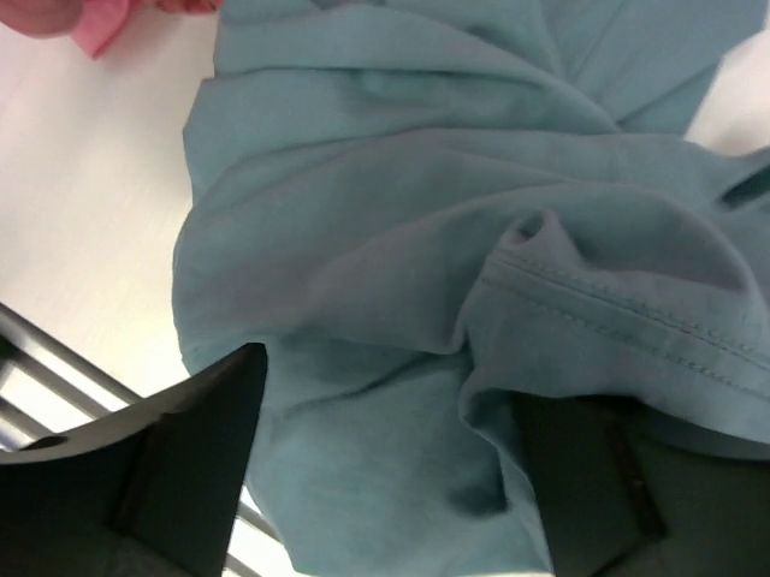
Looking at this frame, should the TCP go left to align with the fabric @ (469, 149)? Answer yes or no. no
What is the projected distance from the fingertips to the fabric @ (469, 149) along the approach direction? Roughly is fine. around 7 centimetres
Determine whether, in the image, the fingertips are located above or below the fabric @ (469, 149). below
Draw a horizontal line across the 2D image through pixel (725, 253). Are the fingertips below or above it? below
